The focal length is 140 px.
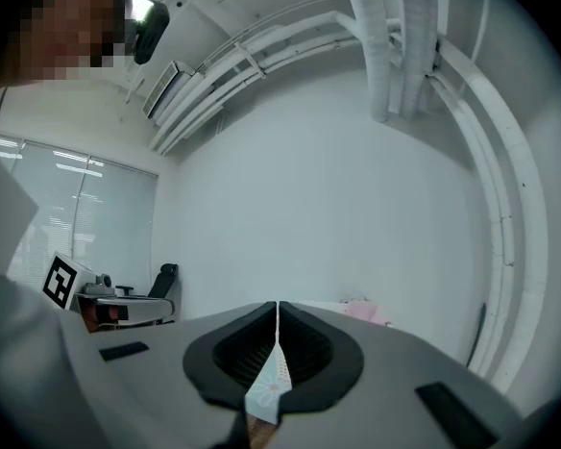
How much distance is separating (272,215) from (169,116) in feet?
6.009

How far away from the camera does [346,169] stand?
2.679 ft

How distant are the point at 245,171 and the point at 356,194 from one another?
91.4cm

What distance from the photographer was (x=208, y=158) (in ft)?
5.120

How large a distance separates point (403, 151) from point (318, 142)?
21.84 inches

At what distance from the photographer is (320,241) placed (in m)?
0.832

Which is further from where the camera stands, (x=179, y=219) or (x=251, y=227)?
(x=179, y=219)

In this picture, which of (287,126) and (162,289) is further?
(162,289)

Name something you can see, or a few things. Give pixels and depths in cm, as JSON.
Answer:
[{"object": "pink laundry", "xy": [365, 311], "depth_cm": 44.3}]

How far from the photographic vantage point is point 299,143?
99.4cm

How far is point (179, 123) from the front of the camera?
143.8 cm

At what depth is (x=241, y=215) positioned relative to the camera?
115.4 centimetres

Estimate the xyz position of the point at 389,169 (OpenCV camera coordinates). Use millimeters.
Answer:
(628, -318, 696)

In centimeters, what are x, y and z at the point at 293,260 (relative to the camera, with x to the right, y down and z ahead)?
(8.3, 22.5, 89.5)

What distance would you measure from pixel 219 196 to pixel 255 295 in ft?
3.148

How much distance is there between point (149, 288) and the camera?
1534 mm

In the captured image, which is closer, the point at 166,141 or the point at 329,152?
the point at 329,152

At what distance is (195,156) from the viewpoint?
1766 millimetres
